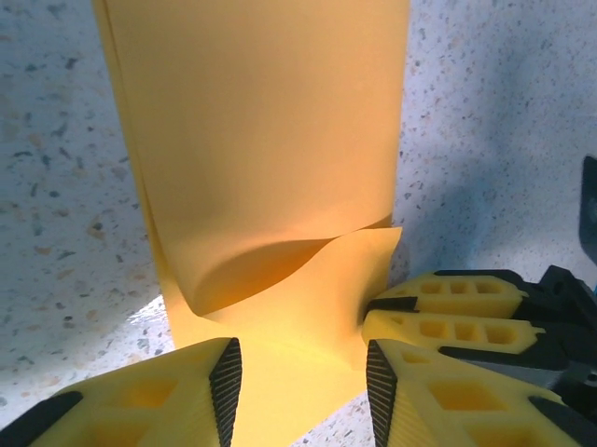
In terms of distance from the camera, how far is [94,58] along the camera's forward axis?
0.257 ft

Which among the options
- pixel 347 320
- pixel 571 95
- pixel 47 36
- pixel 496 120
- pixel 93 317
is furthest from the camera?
pixel 571 95

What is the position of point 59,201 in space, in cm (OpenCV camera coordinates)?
(-5.5, -0.5, 8.2)

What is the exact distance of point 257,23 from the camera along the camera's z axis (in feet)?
0.32

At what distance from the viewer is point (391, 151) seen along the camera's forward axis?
0.15m

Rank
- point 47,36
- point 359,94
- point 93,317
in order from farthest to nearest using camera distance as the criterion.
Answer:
point 359,94
point 93,317
point 47,36

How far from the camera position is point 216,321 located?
0.12m

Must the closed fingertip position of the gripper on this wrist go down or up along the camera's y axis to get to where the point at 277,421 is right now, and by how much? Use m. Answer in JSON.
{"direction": "down", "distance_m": 0.050}

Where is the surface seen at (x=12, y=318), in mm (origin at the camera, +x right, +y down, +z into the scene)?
(-66, 22, 83)

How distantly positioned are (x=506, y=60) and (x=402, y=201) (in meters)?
0.10

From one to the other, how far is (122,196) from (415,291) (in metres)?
0.13

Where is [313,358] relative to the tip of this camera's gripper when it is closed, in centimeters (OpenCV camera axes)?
(0.5, 2.4, 6.3)

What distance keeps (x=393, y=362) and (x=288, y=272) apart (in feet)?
0.21

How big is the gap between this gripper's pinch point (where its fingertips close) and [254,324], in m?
0.04

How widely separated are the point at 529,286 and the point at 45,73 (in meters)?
0.18

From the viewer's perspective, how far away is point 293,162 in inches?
4.70

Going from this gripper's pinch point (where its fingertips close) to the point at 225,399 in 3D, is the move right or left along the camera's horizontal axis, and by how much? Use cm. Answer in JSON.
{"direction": "left", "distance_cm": 1.7}

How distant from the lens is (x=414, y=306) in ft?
0.52

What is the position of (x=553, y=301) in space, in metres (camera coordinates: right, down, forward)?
(0.108, 0.033, 0.152)

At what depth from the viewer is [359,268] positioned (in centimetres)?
15.4

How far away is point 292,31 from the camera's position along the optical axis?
4.14 inches

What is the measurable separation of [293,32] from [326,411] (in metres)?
0.16

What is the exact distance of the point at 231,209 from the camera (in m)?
0.11

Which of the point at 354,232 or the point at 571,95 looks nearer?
the point at 354,232

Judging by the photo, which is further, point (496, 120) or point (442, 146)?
point (496, 120)

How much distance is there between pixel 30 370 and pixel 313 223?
0.301ft

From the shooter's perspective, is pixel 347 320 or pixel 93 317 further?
pixel 347 320
